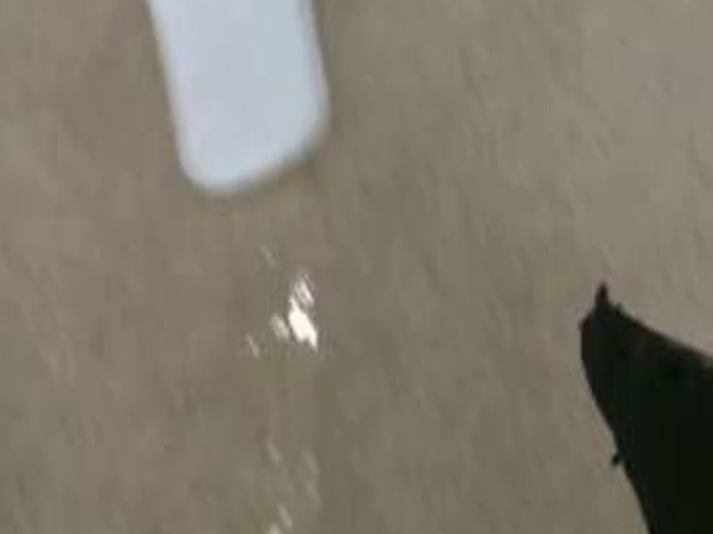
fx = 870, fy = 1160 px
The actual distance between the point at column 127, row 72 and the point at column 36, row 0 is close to 92 millimetres.
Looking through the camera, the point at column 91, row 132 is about 508 millimetres away.
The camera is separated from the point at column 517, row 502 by 395 millimetres.
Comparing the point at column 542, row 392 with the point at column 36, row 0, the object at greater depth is the point at column 36, row 0.
